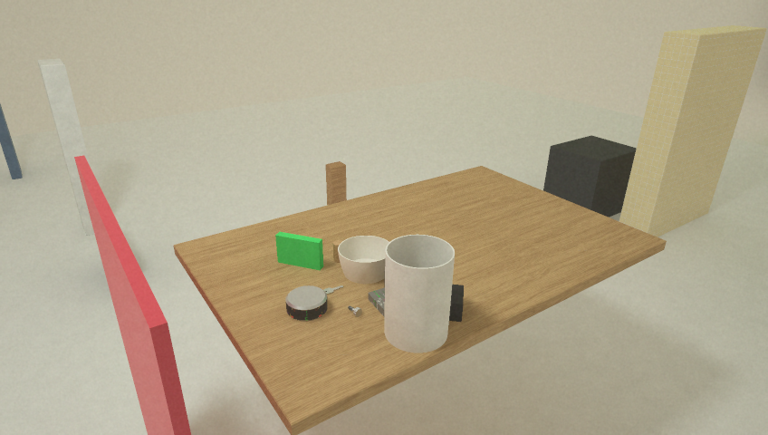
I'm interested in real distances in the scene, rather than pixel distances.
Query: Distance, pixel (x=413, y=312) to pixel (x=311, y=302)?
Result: 23.4 cm
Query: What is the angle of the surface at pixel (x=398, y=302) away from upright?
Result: 0°
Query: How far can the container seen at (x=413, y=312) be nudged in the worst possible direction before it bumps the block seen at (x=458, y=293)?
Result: 1.3 cm
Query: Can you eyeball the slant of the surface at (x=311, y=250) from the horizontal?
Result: 90°
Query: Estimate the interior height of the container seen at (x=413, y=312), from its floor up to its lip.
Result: 18.1 cm
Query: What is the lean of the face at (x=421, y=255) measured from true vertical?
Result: 0°
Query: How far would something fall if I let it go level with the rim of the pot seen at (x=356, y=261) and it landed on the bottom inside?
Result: 5.8 cm
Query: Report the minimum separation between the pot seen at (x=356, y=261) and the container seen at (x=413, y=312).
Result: 11.9 cm
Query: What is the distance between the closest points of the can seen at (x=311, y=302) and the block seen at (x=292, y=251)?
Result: 11.4 cm
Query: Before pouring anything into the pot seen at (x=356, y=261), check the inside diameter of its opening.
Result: 12.4 cm
